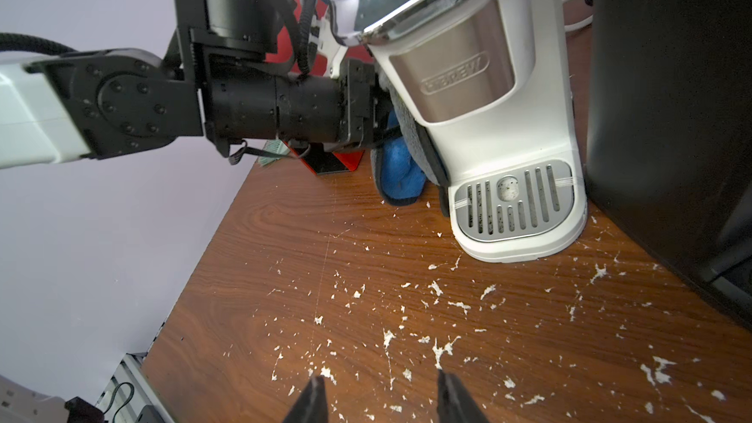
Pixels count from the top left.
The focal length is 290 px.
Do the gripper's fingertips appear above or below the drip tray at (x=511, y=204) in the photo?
below
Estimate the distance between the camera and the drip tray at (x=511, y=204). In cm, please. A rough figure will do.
26 cm
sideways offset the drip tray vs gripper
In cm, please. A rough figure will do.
13 cm right
